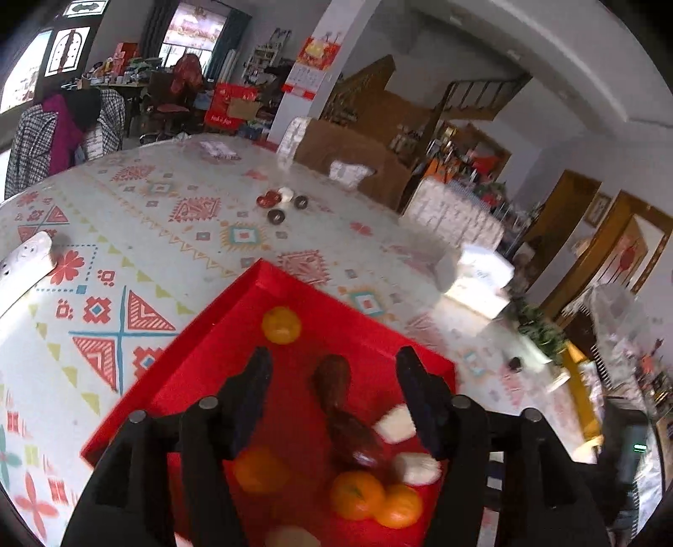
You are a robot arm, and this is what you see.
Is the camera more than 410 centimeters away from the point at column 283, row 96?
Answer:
Nope.
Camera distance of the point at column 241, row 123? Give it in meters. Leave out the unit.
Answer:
2.001
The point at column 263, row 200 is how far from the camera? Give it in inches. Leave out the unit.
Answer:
15.0
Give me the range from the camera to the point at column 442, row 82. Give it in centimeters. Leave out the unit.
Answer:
316.2
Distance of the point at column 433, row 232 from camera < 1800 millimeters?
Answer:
Yep.
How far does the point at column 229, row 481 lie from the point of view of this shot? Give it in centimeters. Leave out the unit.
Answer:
11.6
